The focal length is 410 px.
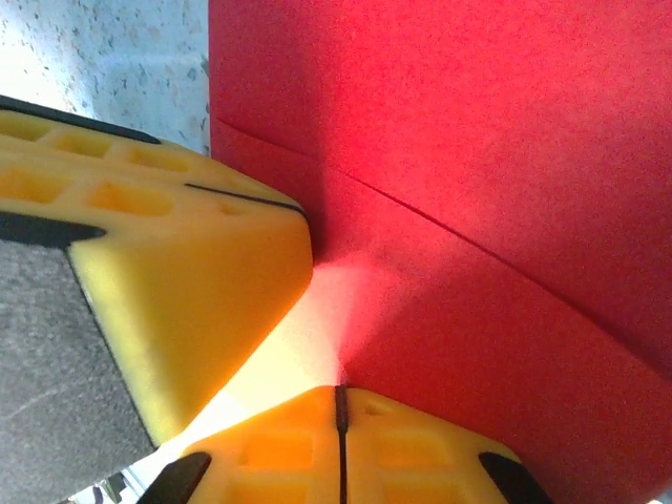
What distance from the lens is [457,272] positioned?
0.204 feet

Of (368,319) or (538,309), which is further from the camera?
(368,319)

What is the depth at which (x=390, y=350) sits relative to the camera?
0.077 meters

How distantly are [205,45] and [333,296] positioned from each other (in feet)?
0.184

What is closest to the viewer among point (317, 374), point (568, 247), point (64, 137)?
point (568, 247)

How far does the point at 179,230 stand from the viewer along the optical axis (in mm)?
53

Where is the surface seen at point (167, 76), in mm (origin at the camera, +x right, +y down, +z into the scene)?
(-39, -41, 93)

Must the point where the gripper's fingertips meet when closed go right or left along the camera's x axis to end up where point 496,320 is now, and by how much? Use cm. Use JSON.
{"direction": "right", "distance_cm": 2.2}

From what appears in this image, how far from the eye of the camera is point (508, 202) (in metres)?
0.054

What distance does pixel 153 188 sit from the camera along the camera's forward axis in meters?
0.062

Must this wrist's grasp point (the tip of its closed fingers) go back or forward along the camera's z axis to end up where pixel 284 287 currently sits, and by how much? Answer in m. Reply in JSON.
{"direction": "back", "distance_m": 0.020}

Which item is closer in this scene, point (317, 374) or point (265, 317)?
point (265, 317)

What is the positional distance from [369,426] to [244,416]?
76mm

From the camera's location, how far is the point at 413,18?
5.3 cm

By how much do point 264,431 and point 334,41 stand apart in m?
0.064

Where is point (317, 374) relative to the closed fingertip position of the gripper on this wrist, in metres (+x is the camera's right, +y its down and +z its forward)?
(-0.006, -0.007, 0.004)

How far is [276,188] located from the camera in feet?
0.269

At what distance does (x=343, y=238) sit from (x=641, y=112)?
1.81 inches

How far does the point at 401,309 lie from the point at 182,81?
2.70 inches

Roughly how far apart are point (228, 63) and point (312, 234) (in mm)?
37

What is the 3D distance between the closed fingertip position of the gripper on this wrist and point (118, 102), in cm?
10.0

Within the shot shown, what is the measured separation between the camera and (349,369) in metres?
0.087

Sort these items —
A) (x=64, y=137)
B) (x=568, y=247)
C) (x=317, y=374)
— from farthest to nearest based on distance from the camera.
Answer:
(x=317, y=374)
(x=64, y=137)
(x=568, y=247)

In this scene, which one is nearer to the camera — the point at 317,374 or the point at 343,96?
the point at 343,96

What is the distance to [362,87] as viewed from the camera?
62 millimetres

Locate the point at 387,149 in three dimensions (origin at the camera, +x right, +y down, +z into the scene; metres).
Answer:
(0.008, -0.016, 0.063)

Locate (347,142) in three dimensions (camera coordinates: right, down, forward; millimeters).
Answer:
(2, -19, 67)
